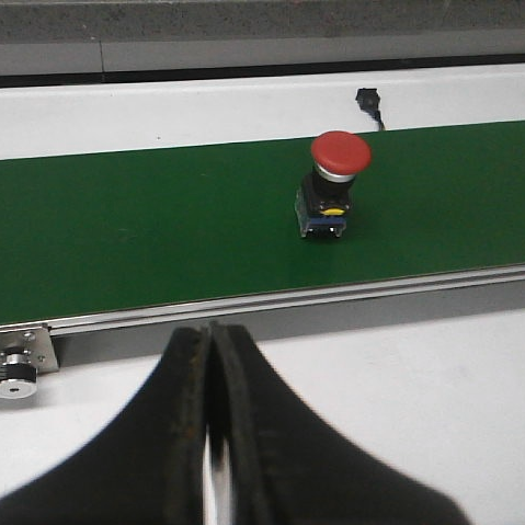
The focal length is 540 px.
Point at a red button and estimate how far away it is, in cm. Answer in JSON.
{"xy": [341, 152], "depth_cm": 33.5}
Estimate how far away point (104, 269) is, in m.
0.37
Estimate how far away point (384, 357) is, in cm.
41.6
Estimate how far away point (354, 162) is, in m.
0.33
